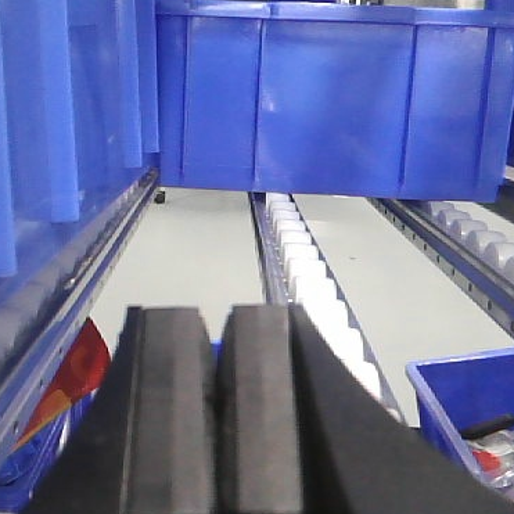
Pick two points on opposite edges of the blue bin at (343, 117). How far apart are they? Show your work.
True span ≈ 16.8 cm
Opposite edges: (340, 193), (348, 6)
Apparent span = √((348 - 340)² + (193 - 6)²) = 187 px
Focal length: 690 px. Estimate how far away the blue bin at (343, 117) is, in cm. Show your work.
Distance = focal length · true span / apparent span = 690 · 16.8 / 187 = 62.0 cm
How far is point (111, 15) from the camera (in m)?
0.42
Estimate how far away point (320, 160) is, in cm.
62.9
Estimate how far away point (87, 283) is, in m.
0.42
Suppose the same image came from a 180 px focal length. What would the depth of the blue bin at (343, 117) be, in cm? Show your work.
Distance = focal length · true span / apparent span = 180 · 16.8 / 187 = 16.2 cm
